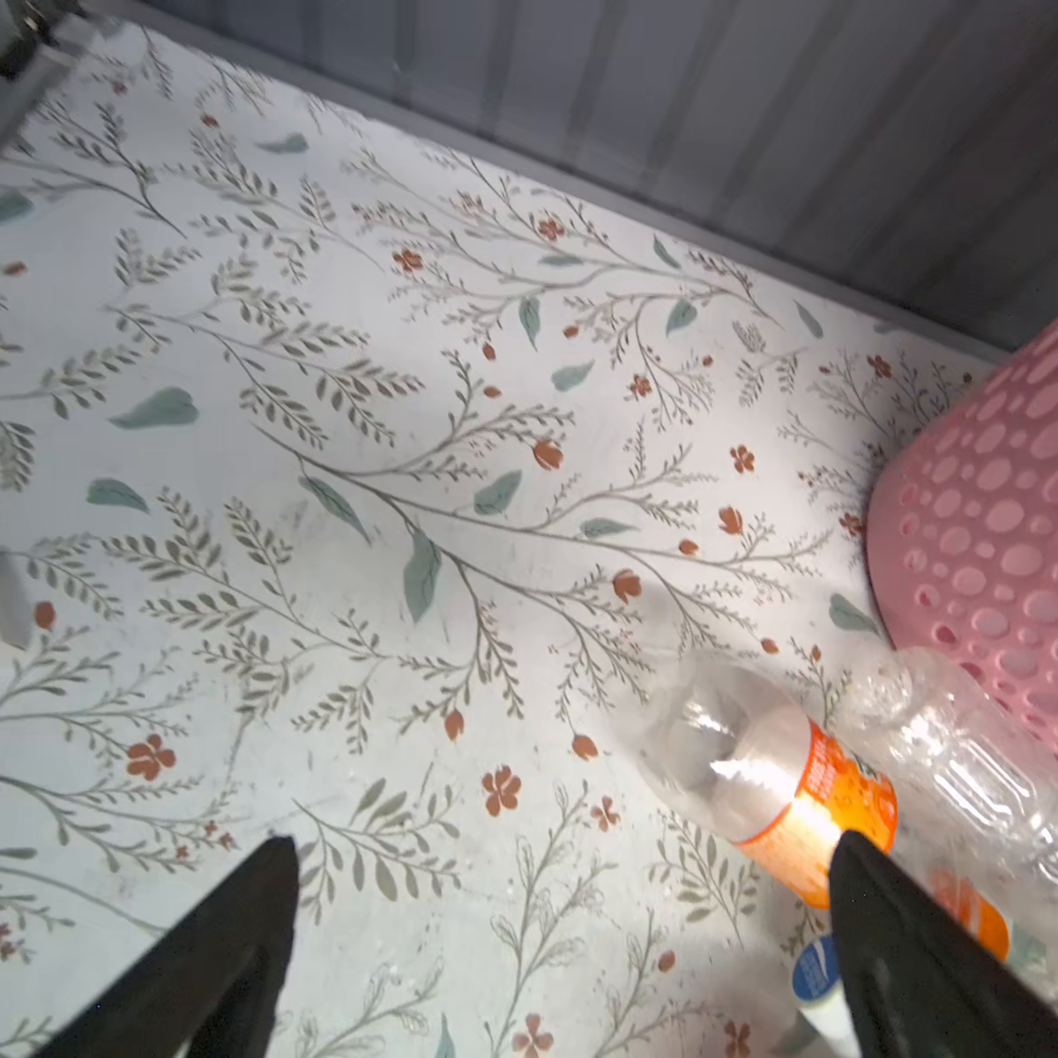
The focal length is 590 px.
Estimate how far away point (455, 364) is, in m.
0.307
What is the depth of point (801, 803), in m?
0.214
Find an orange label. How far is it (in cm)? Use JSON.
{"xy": [845, 799], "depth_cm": 21.9}
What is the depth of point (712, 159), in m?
0.396
